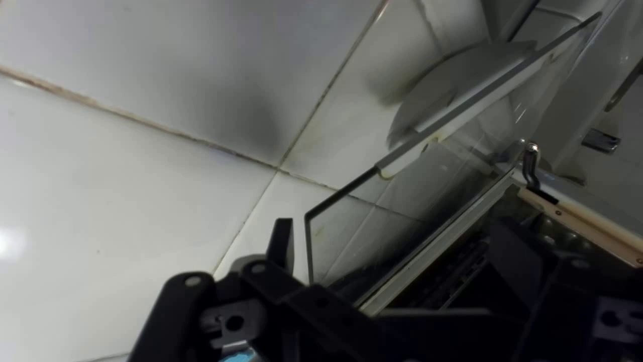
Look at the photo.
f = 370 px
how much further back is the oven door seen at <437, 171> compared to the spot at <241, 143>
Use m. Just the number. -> 0.166
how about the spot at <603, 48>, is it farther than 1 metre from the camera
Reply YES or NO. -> NO
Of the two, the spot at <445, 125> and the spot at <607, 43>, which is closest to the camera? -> spot at <445, 125>
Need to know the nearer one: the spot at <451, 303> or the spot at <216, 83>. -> spot at <216, 83>
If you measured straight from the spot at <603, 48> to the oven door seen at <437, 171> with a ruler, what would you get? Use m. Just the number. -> 0.590
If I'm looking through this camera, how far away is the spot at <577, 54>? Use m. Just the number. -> 0.413
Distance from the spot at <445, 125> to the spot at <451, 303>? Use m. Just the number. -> 0.303
